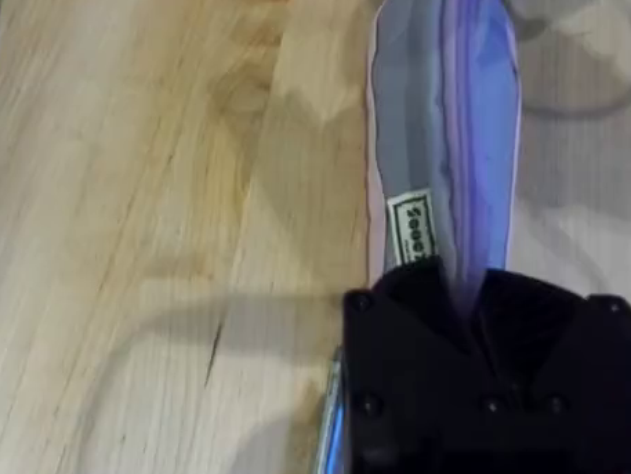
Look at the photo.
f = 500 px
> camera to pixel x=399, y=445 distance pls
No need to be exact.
10 cm.
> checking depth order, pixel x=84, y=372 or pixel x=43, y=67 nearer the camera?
Pixel x=84, y=372.
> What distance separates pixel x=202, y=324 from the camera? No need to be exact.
26 cm.
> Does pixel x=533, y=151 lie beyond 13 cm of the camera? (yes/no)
Yes.
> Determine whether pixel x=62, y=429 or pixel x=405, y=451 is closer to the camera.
Pixel x=405, y=451.
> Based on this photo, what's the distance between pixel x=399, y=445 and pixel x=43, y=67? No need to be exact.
31 cm.
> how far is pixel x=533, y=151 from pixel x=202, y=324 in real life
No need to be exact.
21 cm.
